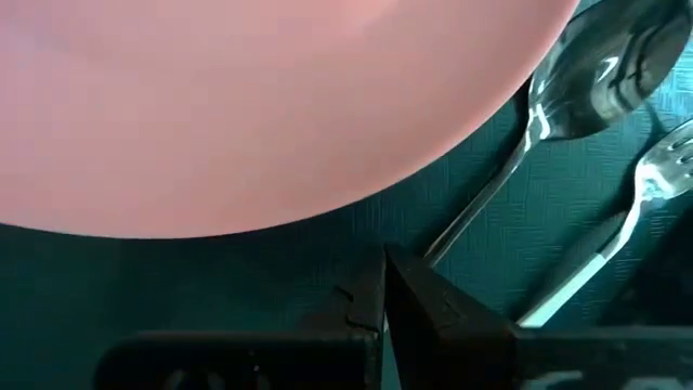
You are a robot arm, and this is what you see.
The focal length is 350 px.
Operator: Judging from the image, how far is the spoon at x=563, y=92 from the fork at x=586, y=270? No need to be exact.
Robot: 0.07 m
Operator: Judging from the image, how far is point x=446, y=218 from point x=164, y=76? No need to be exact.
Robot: 0.10 m
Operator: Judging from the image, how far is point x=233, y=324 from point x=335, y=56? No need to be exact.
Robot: 0.09 m
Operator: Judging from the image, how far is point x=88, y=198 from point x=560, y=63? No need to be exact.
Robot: 0.15 m
